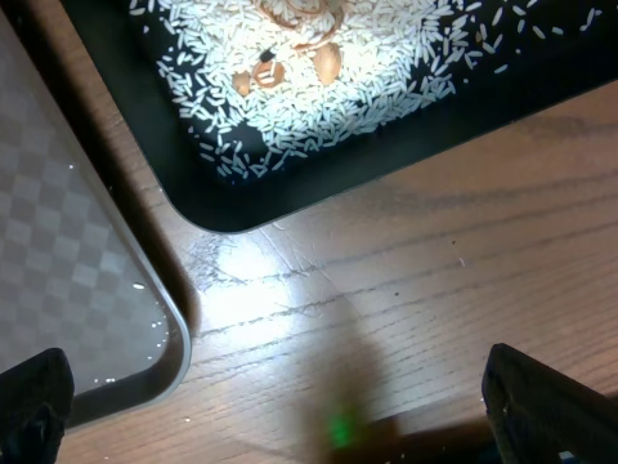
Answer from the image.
The approach-axis offset between the TCP and the black tray @ column 563, row 66 is 116 millimeters.
Aligning the TCP with the black tray @ column 563, row 66 requires a shift to the right.
